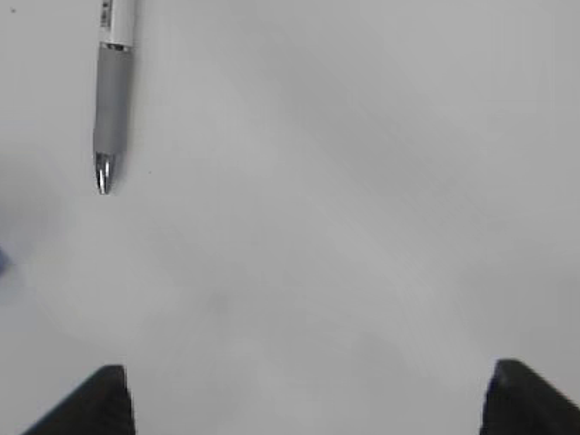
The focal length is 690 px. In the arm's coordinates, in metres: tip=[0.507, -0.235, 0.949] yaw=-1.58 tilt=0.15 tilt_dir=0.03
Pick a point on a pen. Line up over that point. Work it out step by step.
Pen: at (115, 100)
Going straight down, the gripper lands at: (298, 193)
Error right in the picture ≈ -0.068 m
Error up in the picture ≈ 0.036 m
Picture right, in the arm's axes = (cos(yaw), sin(yaw)) = (cos(-1.58), sin(-1.58)) = (-0.009, -1.000)
Picture up, in the arm's axes = (-sin(yaw), cos(yaw)) = (1.000, -0.009)
Move = error right × picture right + error up × picture up = -0.068 × (-0.009, -1.000) + 0.036 × (1.000, -0.009) = (0.037, 0.068) m
Goal = tip + move = (0.507, -0.235) + (0.037, 0.068) = (0.544, -0.167) m
Length of the move = √(0.037² + 0.068²) = 0.077 m
Lined up before moving (within 0.02 m)? 0.077 ≥ 0.02, so no
